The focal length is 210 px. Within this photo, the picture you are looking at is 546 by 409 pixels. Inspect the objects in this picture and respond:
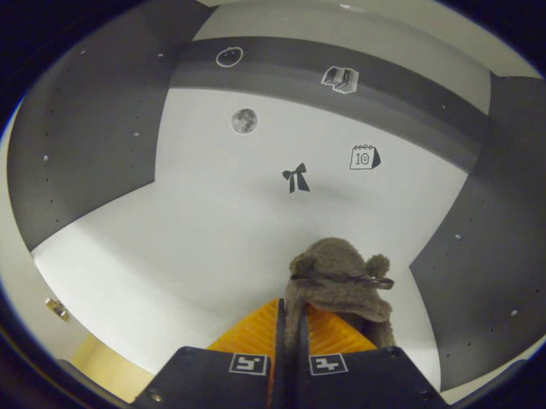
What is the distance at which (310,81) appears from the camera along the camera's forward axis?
0.212 metres

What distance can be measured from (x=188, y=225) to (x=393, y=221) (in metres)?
0.292

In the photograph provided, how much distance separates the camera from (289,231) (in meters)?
0.308

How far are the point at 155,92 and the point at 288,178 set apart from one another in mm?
270

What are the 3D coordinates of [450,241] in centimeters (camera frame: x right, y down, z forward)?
(23.6, 5.2, 19.1)

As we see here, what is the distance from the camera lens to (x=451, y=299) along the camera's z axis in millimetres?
141

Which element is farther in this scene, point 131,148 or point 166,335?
point 131,148

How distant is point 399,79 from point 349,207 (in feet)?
0.713

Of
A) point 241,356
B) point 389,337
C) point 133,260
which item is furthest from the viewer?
point 133,260

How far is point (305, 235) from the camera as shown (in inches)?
11.98

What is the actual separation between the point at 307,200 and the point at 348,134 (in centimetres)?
11.6

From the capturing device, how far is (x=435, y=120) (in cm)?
17.9

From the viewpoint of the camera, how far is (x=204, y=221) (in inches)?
11.26

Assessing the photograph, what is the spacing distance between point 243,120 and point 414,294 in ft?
1.211

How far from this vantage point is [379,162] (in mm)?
231

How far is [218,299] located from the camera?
0.169m

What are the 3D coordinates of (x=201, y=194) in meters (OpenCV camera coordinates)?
(-0.121, -0.020, 0.328)

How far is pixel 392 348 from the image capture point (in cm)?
5.5

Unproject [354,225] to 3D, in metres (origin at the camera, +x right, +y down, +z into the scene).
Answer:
(0.117, 0.034, 0.276)

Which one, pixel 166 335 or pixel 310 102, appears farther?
pixel 310 102

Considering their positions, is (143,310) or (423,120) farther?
(423,120)

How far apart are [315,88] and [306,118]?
49mm

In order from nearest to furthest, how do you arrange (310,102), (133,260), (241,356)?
(241,356) < (133,260) < (310,102)
